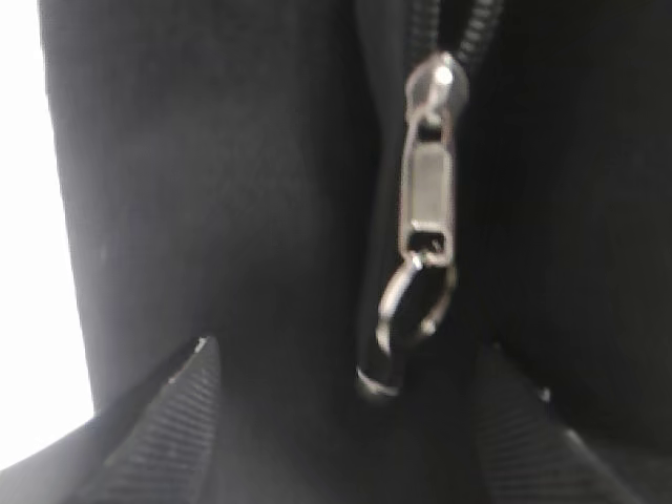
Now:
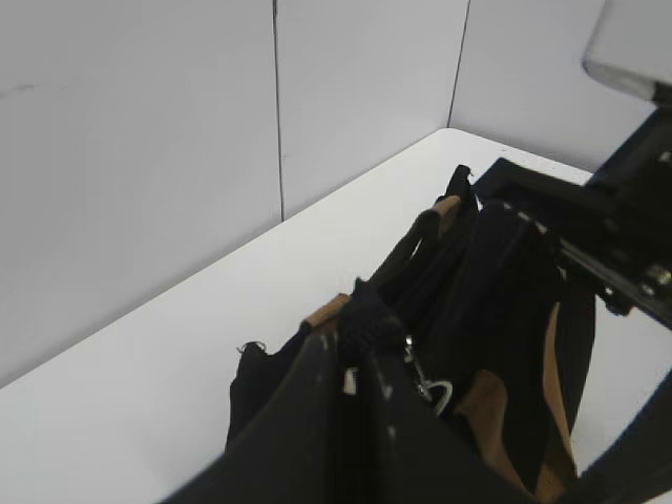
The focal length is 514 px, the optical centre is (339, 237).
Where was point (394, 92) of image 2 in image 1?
out of view
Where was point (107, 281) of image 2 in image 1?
out of view
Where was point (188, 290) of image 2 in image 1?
out of view
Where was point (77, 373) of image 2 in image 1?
out of view
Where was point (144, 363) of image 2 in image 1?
out of view
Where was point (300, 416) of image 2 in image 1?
on the gripper
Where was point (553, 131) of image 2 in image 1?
out of view
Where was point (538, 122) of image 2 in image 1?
out of view
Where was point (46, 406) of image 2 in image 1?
out of view
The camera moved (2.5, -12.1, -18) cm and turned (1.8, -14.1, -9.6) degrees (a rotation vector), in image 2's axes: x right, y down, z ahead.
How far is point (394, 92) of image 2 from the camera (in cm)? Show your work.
Match in image 1: out of view, so can't triangulate
Depth ≈ 72.6 cm
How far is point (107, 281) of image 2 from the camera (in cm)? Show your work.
Match in image 1: out of view, so can't triangulate
Depth ≈ 47.5 cm
